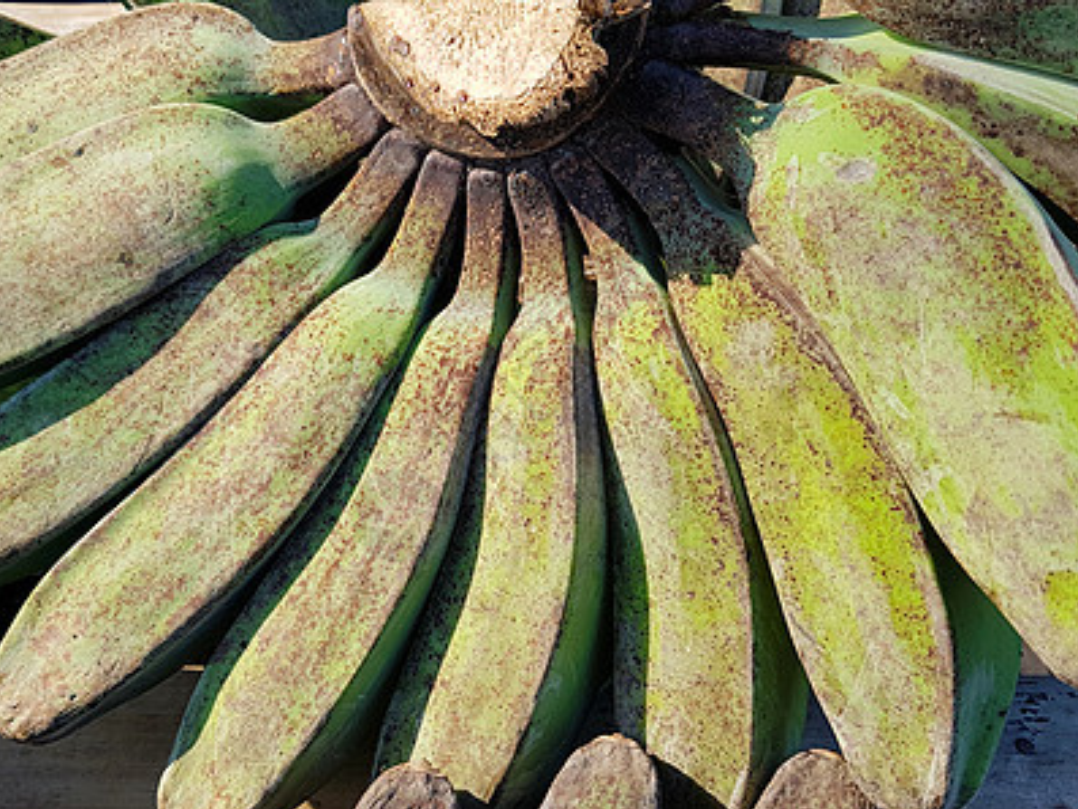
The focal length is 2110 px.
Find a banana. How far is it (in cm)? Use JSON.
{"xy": [44, 256], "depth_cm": 49.9}
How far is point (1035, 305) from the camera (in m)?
0.438
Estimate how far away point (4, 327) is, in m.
0.495
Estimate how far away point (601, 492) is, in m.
0.496
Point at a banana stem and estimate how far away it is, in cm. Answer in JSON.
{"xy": [696, 115], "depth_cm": 49.3}
